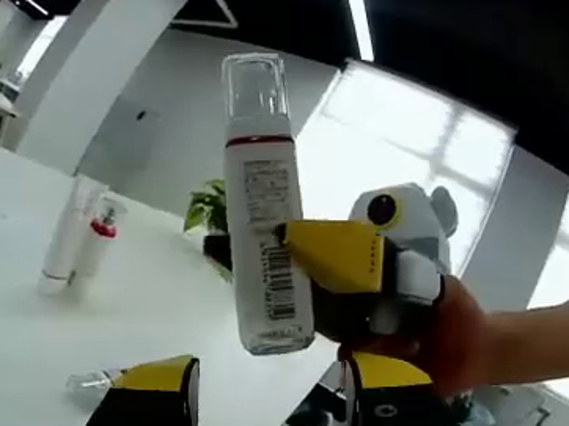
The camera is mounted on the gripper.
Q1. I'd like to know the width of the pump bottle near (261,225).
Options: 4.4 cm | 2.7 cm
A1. 2.7 cm

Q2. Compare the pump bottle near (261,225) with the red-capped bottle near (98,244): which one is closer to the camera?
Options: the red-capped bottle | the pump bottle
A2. the pump bottle

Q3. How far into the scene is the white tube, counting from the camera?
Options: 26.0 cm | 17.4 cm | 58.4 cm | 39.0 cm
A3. 39.0 cm

